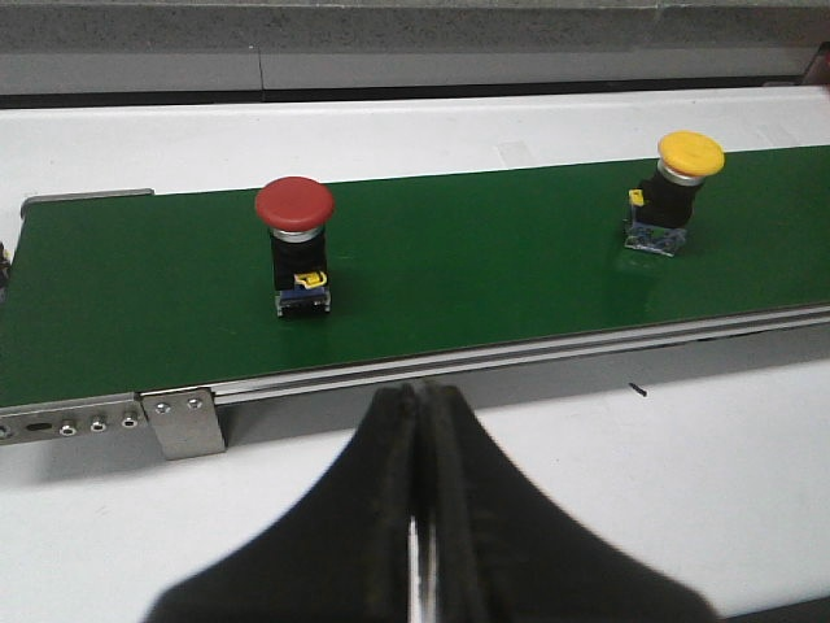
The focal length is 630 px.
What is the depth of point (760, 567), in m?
0.358
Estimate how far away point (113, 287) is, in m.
0.362
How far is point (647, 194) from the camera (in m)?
0.400
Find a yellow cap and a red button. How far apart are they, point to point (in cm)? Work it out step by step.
Yellow cap: pixel (690, 155), depth ≈ 37.7 cm
Red button: pixel (295, 204), depth ≈ 31.7 cm
Offset across the image ≈ 22.5 cm
Depth offset = 37.7 − 31.7 = 6.0 cm
Total distance = √(offset across the image² + depth offset²) = √(22.5² + 6.0²) = 23.3 cm
